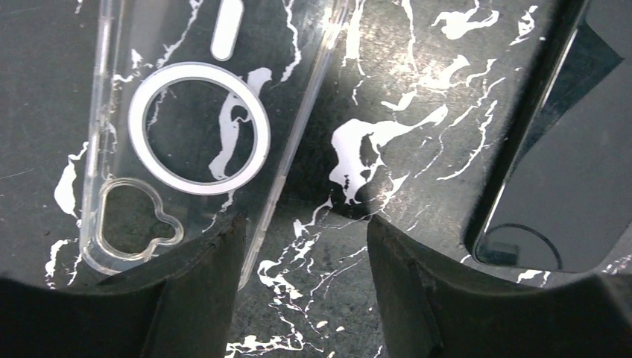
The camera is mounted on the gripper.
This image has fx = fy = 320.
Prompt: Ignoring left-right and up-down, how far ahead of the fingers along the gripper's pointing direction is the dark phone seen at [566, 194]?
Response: Roughly 0.006 m.

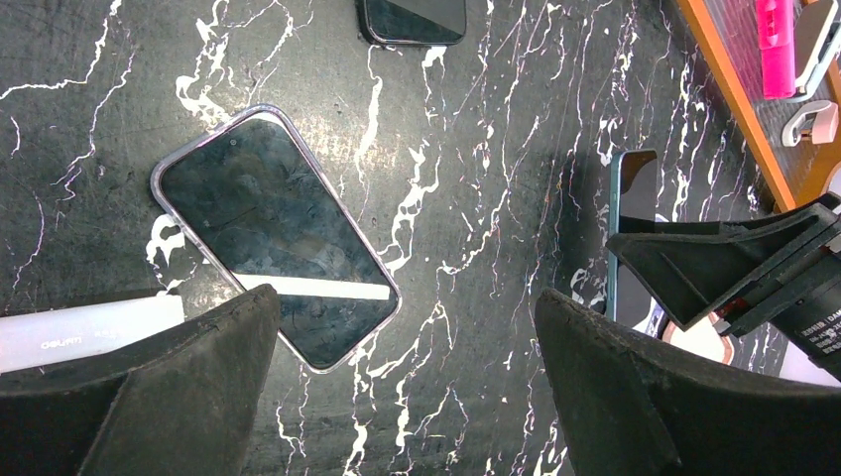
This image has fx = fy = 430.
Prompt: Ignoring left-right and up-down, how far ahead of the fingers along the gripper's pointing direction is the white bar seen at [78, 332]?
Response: Roughly 0.009 m.

